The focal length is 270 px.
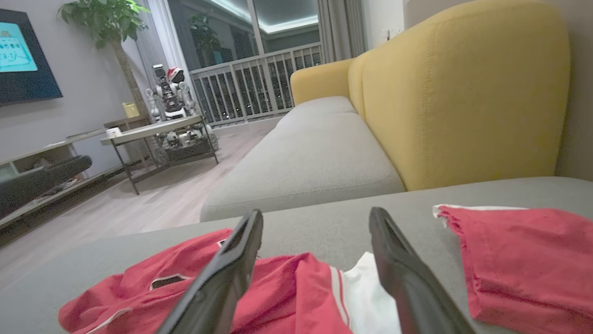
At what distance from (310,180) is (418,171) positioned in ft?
0.860

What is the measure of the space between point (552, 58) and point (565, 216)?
1.306 ft

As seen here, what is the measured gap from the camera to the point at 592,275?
0.180m

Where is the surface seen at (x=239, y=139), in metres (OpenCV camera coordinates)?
(-0.755, -0.360, 3.647)

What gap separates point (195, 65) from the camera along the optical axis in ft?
13.664

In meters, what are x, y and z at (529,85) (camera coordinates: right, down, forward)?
(0.445, -0.157, 0.491)

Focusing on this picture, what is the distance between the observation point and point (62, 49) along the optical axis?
2742 millimetres

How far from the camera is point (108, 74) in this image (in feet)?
10.674

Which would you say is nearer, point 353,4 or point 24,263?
point 24,263

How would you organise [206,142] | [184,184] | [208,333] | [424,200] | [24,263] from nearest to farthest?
1. [208,333]
2. [424,200]
3. [24,263]
4. [184,184]
5. [206,142]

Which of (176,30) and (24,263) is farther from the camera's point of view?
(176,30)

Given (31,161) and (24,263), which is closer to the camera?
(24,263)

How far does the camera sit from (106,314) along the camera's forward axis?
24.7 cm

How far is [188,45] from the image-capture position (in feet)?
13.412

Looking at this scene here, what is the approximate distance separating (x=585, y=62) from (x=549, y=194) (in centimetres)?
30.4

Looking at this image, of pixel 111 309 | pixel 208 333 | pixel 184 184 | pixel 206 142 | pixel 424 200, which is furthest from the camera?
pixel 206 142

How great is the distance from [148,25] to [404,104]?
417.2cm

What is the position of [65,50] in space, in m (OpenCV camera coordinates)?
(-2.267, -1.138, 2.770)

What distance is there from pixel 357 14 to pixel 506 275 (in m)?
3.823

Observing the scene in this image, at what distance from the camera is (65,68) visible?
274.0cm

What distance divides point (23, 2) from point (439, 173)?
11.749 feet

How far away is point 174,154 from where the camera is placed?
2.964 metres

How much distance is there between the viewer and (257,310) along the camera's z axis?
22.6 centimetres
